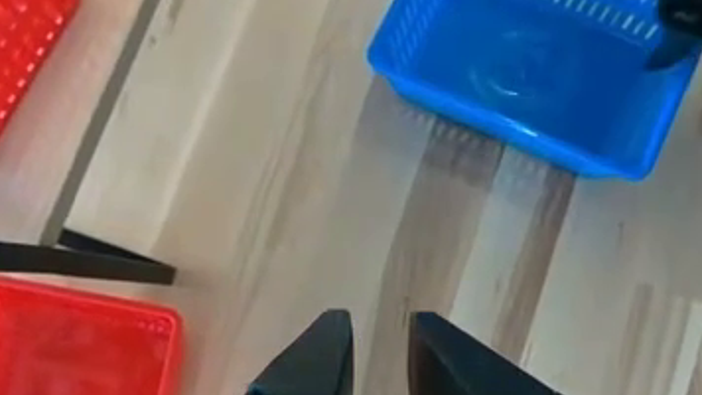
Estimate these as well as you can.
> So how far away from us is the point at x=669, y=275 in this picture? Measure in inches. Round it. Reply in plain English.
In this image, the depth of the point at x=669, y=275 is roughly 14 in.
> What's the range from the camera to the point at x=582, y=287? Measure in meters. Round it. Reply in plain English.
In this image, the depth of the point at x=582, y=287 is roughly 0.36 m.
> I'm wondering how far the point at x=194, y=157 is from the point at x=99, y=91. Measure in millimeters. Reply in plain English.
The vector from the point at x=99, y=91 to the point at x=194, y=157 has a length of 149 mm.
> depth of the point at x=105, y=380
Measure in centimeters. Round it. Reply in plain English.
Seen from the camera, the point at x=105, y=380 lies at a depth of 36 cm.
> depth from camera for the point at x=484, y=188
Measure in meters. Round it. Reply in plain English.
The distance between the lens and the point at x=484, y=188 is 0.38 m.
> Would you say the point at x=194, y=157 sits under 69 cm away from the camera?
yes
